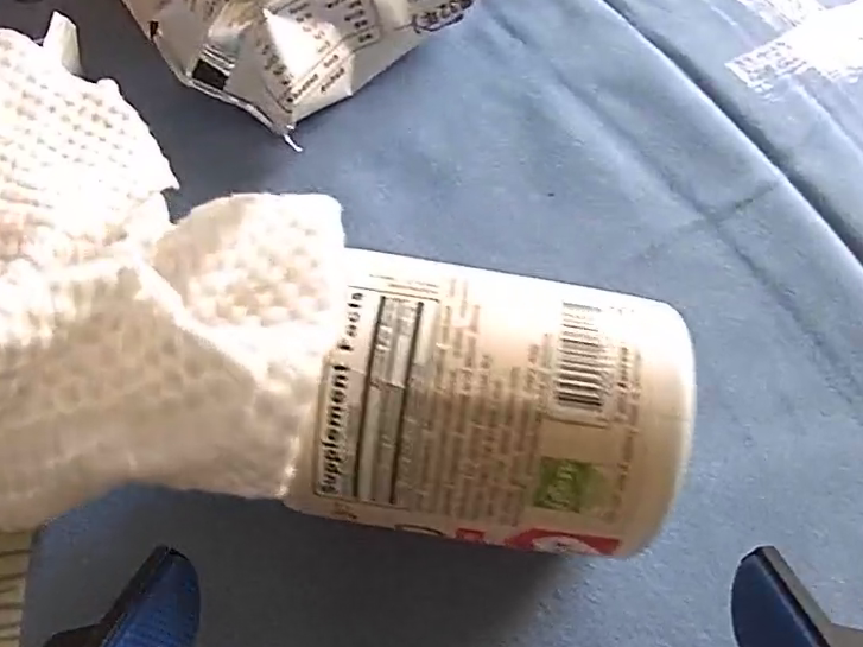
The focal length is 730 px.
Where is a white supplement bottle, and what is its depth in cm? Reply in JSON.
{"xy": [507, 406], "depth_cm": 10.7}
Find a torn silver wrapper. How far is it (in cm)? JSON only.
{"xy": [311, 20], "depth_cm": 16.2}
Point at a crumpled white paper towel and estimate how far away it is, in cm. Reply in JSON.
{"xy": [44, 287], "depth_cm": 8.1}
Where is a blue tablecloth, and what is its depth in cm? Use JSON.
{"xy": [590, 157], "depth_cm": 18.5}
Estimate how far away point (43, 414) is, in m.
0.084
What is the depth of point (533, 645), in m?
0.137
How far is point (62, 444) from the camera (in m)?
0.084
